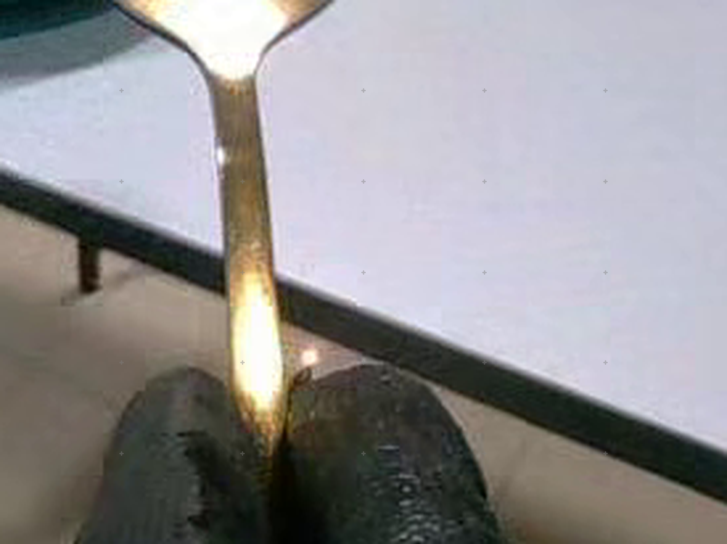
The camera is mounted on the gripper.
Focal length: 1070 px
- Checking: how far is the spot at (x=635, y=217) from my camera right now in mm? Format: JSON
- {"result_mm": 319}
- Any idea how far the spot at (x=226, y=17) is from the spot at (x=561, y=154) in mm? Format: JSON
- {"result_mm": 224}
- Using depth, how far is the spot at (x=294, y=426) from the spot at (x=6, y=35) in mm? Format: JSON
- {"result_mm": 316}
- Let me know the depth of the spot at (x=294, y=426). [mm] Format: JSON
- {"result_mm": 93}
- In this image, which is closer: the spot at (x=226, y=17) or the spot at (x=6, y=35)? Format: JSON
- {"result": "spot at (x=226, y=17)"}
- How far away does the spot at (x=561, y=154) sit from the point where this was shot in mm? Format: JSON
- {"result_mm": 342}
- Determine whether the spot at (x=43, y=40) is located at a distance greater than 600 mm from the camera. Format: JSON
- {"result": false}
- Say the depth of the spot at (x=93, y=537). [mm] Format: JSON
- {"result_mm": 69}
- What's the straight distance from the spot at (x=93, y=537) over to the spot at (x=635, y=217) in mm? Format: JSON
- {"result_mm": 269}
